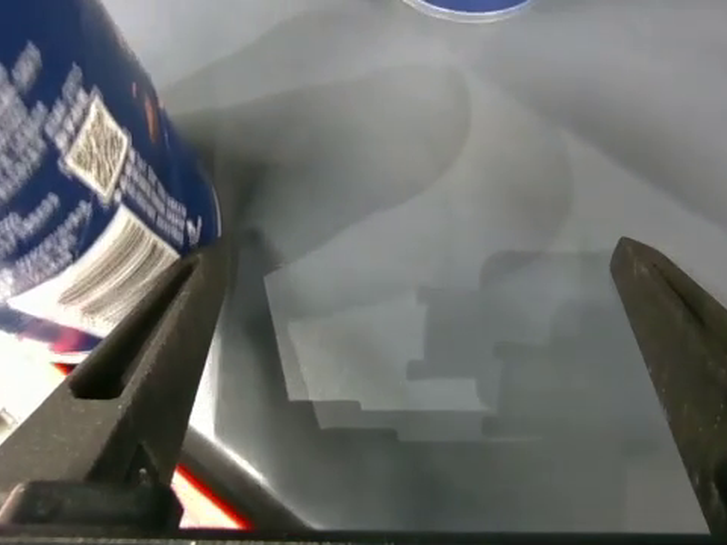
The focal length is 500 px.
The scene depth at the can at 34,167 is seven centimetres.
Of point 449,280 and point 144,194, the one in front from the camera's view is point 144,194.
The distance between the lens and point 653,129 is sixteen centimetres.
